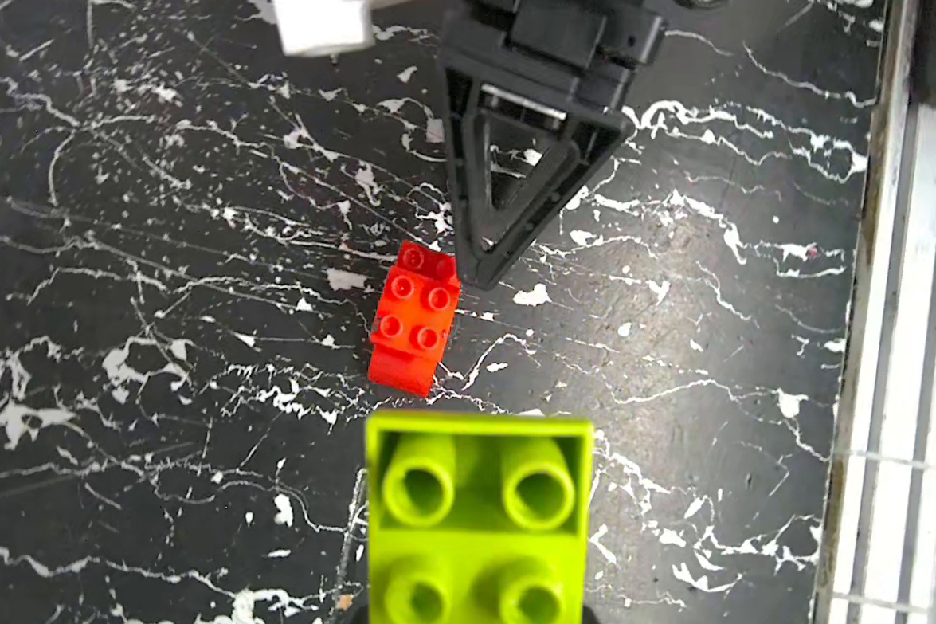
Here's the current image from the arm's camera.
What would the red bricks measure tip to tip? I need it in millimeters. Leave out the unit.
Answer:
66
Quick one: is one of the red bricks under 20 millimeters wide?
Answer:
Nope
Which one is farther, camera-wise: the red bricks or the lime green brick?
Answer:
red bricks
